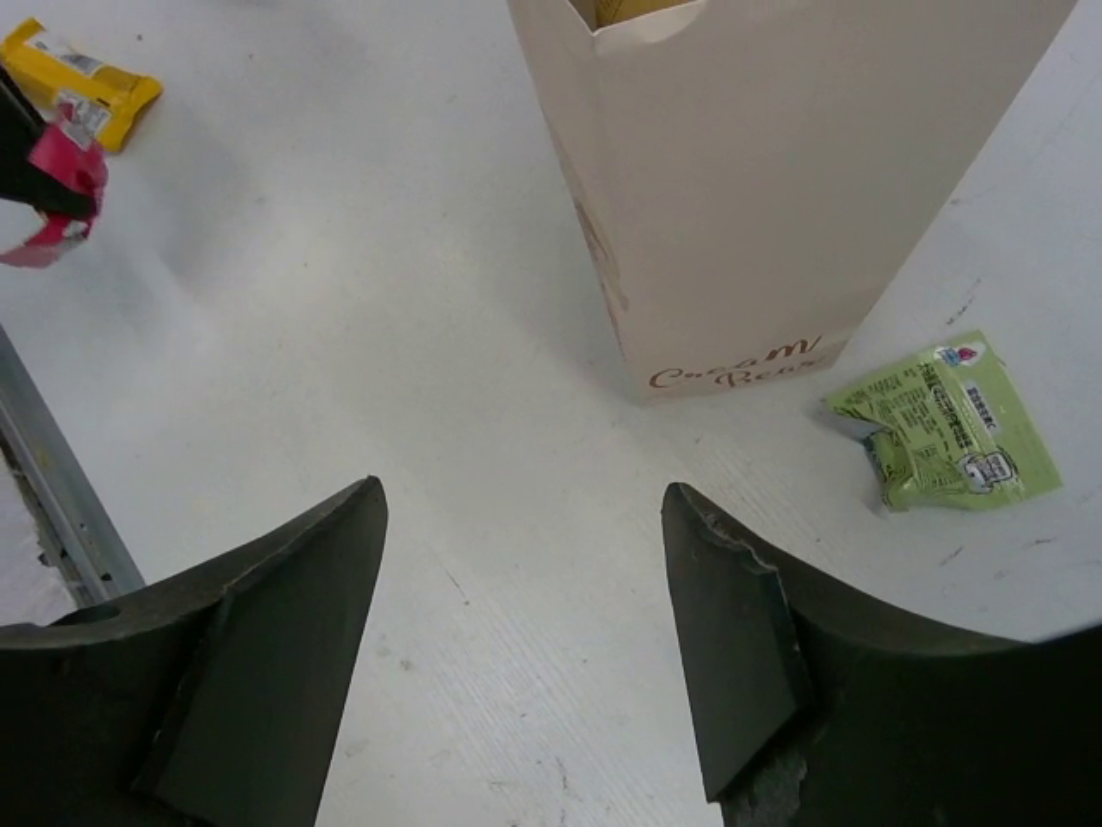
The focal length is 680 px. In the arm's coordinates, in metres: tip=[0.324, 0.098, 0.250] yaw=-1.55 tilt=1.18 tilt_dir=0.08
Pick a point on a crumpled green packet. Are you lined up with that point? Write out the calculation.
Crumpled green packet: at (944, 422)
Spot straight below the gripper: (602, 571)
Gap right in the image ~ 0.184 m
Gap up in the image ~ 0.075 m
Image right, in the arm's axes = (cos(yaw), sin(yaw)) = (cos(-1.55), sin(-1.55)) = (0.021, -1.000)
Image up, in the arm's axes = (-sin(yaw), cos(yaw)) = (1.000, 0.021)
Move = gap right * image right + gap up * image up = 0.184 * (0.021, -1.000) + 0.075 * (1.000, 0.021) = (0.079, -0.182) m
Target = tip + move = (0.324, 0.098) + (0.079, -0.182) = (0.403, -0.084) m
Length of the move = sqrt(0.079**2 + (-0.182)**2) = 0.198 m
Lined up (within 0.02 m)? 0.198 >= 0.02, so no
